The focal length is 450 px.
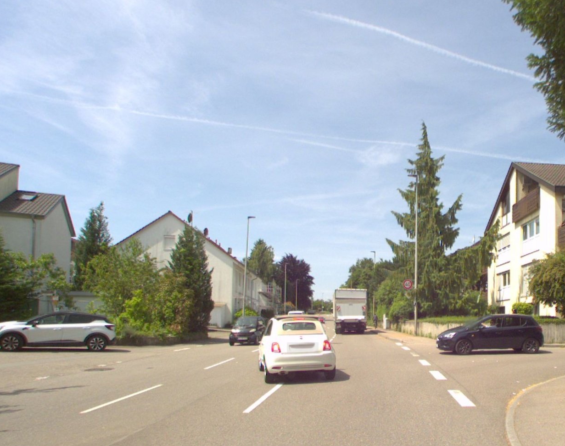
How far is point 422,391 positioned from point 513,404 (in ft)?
6.35

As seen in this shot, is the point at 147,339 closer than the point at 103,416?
No

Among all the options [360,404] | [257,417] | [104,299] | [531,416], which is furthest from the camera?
[104,299]

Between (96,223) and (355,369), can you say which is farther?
(96,223)

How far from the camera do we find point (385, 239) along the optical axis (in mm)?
34693

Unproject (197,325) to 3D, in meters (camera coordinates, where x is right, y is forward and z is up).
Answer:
(-5.11, 28.91, -6.41)

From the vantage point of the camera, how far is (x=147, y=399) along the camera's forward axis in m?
8.54

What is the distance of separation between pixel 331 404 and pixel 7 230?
1170 inches

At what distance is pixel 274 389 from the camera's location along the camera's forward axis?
353 inches

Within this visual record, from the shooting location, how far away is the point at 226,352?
1915cm

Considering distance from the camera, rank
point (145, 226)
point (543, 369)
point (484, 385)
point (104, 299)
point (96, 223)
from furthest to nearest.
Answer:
point (145, 226)
point (96, 223)
point (104, 299)
point (543, 369)
point (484, 385)

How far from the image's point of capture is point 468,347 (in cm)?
1477

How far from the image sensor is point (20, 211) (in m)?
31.9

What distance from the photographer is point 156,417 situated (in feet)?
22.6

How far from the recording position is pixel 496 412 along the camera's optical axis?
5.80 meters

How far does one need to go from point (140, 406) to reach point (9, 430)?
1799 millimetres

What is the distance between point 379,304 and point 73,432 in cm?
4677

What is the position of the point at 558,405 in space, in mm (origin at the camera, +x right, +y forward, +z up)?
(4202, 5785, -2695)

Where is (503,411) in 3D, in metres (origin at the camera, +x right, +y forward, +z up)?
(3.33, 5.91, -2.78)

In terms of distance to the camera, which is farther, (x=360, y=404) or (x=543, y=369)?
(x=543, y=369)

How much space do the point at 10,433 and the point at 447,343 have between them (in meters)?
13.0

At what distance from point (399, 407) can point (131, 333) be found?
1848cm

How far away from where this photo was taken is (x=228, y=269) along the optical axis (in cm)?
4528
